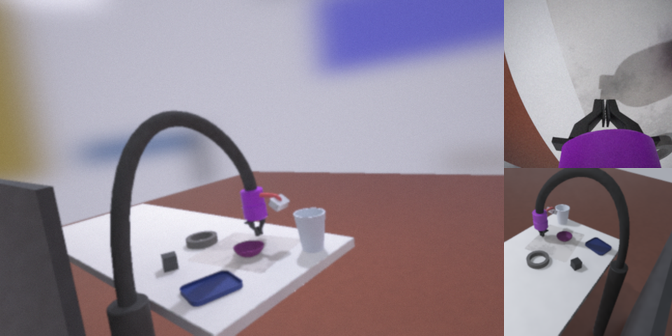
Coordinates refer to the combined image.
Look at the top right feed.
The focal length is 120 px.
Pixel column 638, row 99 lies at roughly 14.2 cm from the camera.
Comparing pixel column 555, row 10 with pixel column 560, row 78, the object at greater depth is pixel column 560, row 78.
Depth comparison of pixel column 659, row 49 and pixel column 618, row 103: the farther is pixel column 618, row 103.
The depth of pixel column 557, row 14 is 9.7 cm.
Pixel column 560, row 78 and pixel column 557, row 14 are 7.2 cm apart.
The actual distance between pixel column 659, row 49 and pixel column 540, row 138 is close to 189.1 cm.
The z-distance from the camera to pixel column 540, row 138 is 156.5 cm.
